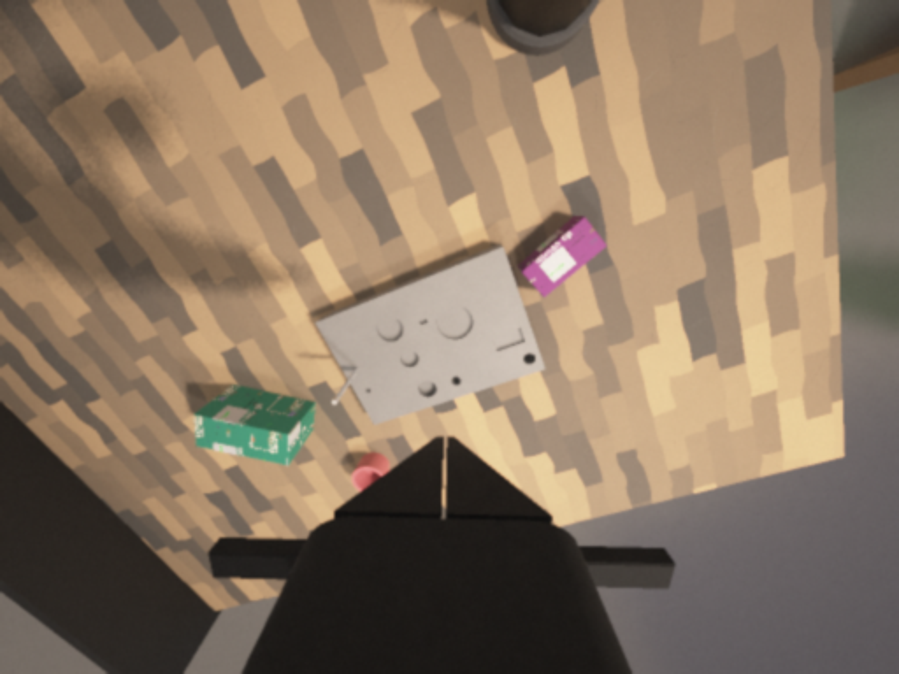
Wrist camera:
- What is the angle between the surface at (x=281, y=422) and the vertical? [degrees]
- 0 degrees
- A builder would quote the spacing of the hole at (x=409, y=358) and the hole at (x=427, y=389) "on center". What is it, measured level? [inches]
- 1.6 inches
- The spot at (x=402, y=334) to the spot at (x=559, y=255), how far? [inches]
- 6.8 inches
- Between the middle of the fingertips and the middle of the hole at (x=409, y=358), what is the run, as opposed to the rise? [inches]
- 3.0 inches
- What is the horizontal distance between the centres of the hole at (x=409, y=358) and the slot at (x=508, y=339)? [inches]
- 4.3 inches
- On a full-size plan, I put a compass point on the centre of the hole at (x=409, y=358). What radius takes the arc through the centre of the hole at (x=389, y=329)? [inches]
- 1.5 inches
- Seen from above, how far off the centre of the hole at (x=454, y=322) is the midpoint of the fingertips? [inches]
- 0.5 inches
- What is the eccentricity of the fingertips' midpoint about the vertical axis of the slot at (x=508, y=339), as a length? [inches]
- 2.4 inches
